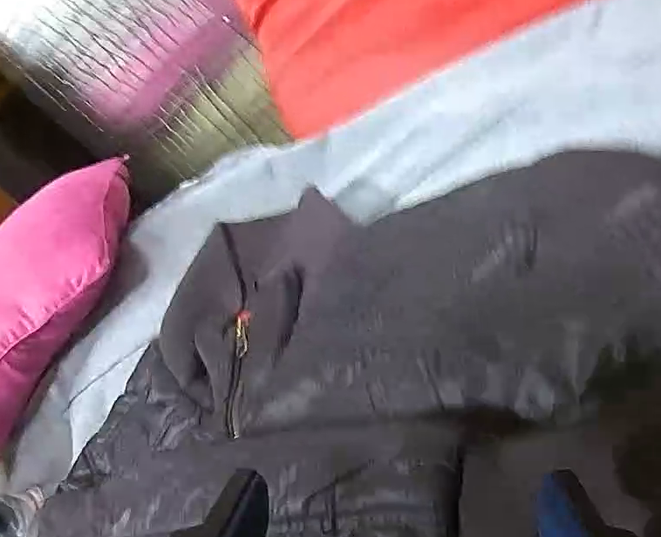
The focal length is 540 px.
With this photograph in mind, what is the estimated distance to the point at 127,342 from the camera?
0.43 meters

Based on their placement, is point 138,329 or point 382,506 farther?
point 138,329

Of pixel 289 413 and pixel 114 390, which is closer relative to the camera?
pixel 289 413

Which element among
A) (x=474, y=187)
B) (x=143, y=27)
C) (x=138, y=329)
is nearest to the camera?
(x=474, y=187)

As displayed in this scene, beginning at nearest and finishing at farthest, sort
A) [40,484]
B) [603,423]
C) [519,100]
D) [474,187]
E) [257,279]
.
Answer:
[603,423], [474,187], [519,100], [257,279], [40,484]

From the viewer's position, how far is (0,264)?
443 millimetres

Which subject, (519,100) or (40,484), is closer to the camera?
(519,100)

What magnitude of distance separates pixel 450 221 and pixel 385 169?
0.402 ft

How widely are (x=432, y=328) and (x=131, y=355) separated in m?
0.29

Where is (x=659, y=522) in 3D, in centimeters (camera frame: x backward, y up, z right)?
(-9.7, -5.7, 7.5)

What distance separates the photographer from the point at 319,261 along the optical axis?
1.035ft

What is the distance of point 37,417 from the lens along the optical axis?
1.663 feet

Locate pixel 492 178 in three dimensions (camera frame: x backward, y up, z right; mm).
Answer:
(-237, 42, 73)

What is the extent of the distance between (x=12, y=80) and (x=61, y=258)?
0.56 m

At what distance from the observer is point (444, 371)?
197mm

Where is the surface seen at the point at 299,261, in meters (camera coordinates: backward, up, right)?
(-0.334, 0.004, -0.019)

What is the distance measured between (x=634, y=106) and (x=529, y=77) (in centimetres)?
9.5

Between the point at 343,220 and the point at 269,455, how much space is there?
16.4cm

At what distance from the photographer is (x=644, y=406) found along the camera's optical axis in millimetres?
120

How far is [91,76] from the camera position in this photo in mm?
758

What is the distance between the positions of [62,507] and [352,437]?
293 millimetres

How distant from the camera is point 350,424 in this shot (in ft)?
0.68

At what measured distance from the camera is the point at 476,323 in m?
0.20
